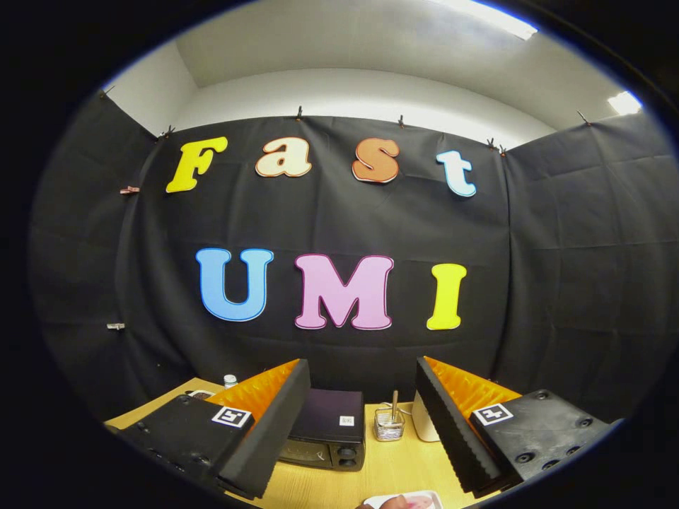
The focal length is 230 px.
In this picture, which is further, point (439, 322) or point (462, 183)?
point (462, 183)

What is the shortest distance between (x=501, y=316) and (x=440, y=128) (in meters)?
1.19

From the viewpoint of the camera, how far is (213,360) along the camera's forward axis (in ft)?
2.49

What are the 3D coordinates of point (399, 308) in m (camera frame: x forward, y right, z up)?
(0.809, 0.217, -0.228)

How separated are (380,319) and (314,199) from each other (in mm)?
578

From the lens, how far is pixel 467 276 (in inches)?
33.16

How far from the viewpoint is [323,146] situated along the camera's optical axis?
914 mm

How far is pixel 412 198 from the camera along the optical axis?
2.973 ft

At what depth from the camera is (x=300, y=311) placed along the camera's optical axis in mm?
804

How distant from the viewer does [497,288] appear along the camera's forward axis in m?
0.84

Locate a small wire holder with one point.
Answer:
(390,423)

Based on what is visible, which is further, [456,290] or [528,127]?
[528,127]

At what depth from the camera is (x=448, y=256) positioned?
85.6cm

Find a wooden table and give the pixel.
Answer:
[396, 470]

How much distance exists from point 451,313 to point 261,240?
80.8 centimetres

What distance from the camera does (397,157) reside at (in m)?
0.94

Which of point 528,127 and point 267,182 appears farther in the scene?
point 528,127

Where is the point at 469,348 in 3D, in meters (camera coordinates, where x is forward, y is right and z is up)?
(0.783, 0.533, -0.454)

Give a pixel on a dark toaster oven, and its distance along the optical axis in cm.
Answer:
(329, 434), 29.6 cm

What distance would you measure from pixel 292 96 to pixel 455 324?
157.3cm
